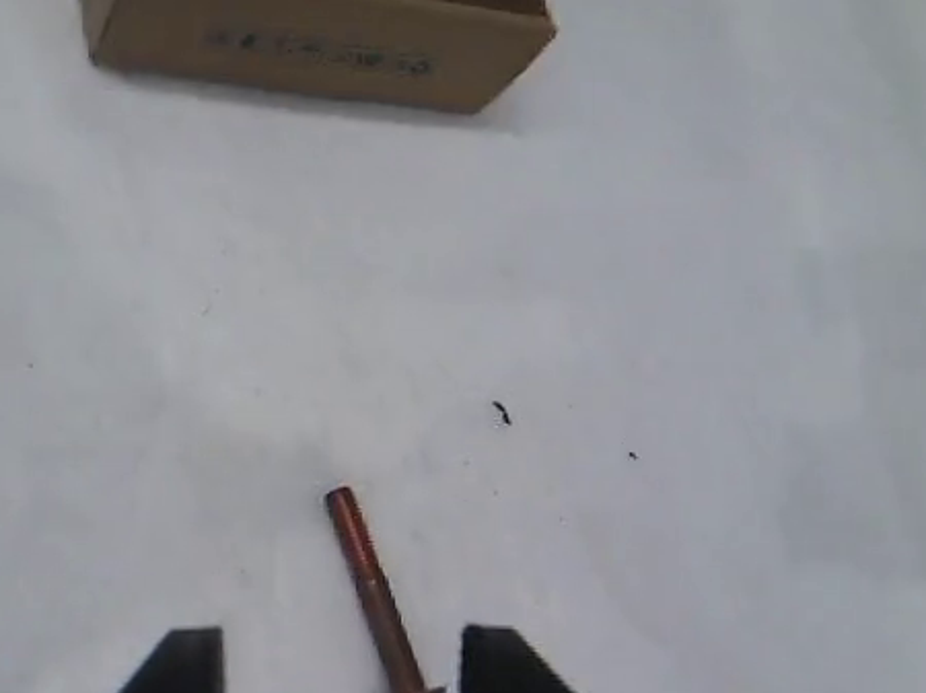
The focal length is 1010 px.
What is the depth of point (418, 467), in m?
0.315
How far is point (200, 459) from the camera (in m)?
0.281
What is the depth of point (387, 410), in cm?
31.5
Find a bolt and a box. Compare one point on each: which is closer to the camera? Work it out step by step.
Bolt: at (381, 611), depth ≈ 28.5 cm
Box: at (311, 54), depth ≈ 32.2 cm
Comparison: 28.5 < 32.2
Closer to the camera: bolt
